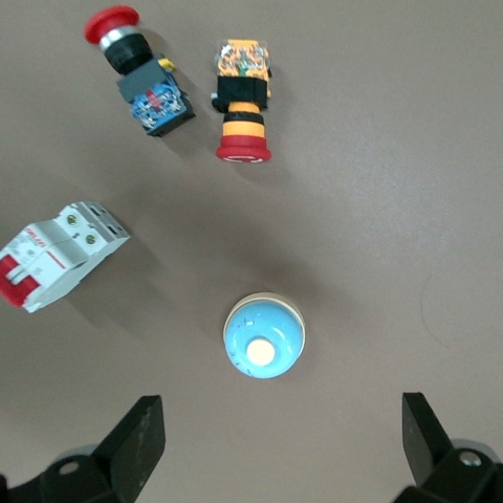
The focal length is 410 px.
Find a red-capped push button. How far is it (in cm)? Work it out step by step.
Location: (238, 147)
Edge pixels: (217, 148), (267, 148)
Apparent size = 267 - 217 = 50 px
Physical size ≈ 3.4 cm
Depth = focal length × physical size / apparent size = 410 × 3.4 / 50 = 27.9 cm
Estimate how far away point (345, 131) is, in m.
0.301
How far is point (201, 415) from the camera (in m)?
0.341
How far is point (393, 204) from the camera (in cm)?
31.2
